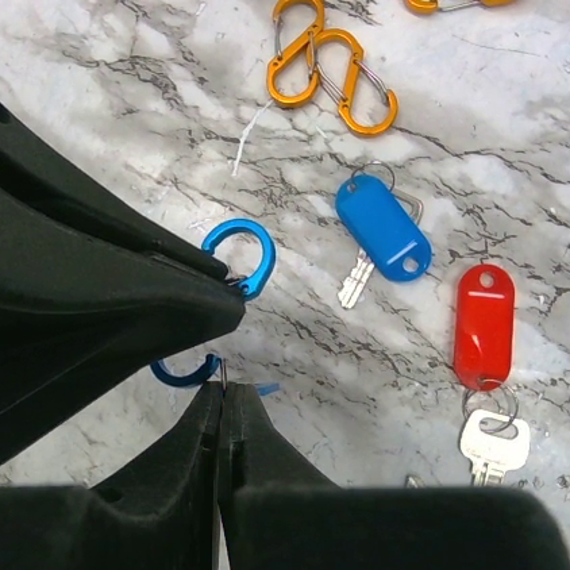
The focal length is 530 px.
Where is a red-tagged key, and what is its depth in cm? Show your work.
Location: (486, 291)
Opposite edges: (481, 389), (487, 265)
Size in the image = sqrt((487 - 481)^2 + (389 - 265)^2) = 124 px
Physical size ≈ 4.8 cm
Depth = focal length * physical size / size in the image = 530 * 4.8 / 124 = 20.5 cm
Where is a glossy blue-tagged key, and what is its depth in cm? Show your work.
Location: (373, 215)
Opposite edges: (346, 181), (419, 276)
Size in the image = sqrt((419 - 346)^2 + (276 - 181)^2) = 120 px
Physical size ≈ 4.8 cm
Depth = focal length * physical size / size in the image = 530 * 4.8 / 120 = 21.2 cm
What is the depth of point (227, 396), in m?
0.128
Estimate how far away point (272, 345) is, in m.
0.223
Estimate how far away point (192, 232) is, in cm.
23.3
